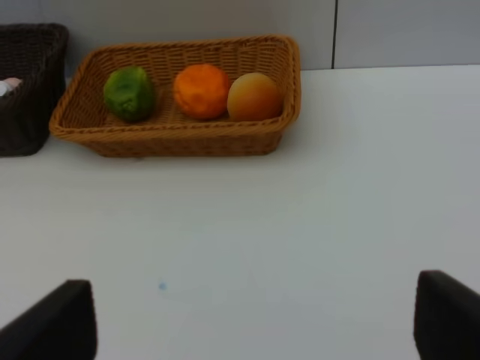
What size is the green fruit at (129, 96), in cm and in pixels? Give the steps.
Real span ≈ 6.9 cm
Opposite edges: (129, 67), (129, 121)
Apparent span = 121 - 67 = 54 px
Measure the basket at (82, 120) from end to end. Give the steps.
Real span ≈ 29.5 cm
Opposite edges: (59, 102), (300, 93)
Apparent span = √((300 - 59)² + (102 - 93)²) = 241 px
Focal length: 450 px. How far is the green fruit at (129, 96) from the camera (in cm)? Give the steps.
Depth = focal length · real span / apparent span = 450 · 6.9 / 54 = 57.5 cm
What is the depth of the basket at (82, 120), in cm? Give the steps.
Depth = focal length · real span / apparent span = 450 · 29.5 / 241 = 55.1 cm
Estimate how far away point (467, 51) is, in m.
0.623
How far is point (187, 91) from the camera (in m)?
0.558
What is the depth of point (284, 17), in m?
0.611
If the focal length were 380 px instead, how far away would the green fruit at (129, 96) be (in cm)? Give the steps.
Depth = focal length · real span / apparent span = 380 · 6.9 / 54 = 48.6 cm
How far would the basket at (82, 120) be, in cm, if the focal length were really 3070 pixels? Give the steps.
Depth = focal length · real span / apparent span = 3070 · 29.5 / 241 = 375.8 cm
